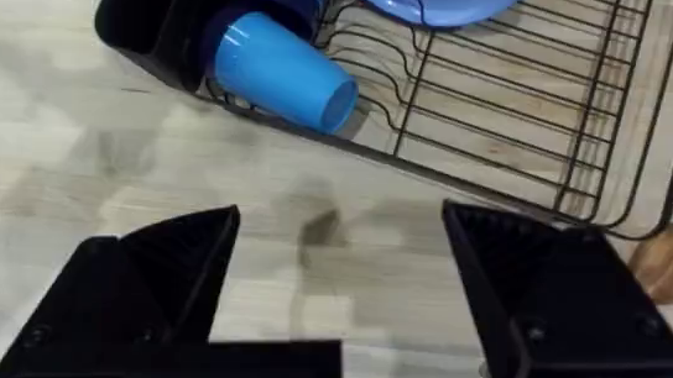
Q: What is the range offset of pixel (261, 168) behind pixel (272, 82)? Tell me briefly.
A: Seen from the camera, pixel (261, 168) lies further off than pixel (272, 82) by about 96 millimetres.
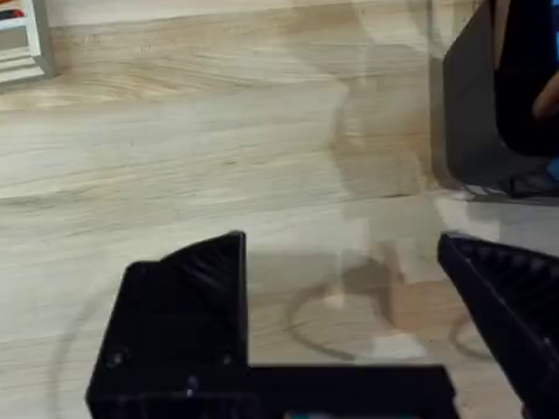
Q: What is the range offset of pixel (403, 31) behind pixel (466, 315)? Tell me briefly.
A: Seen from the camera, pixel (403, 31) lies further off than pixel (466, 315) by about 68 millimetres.
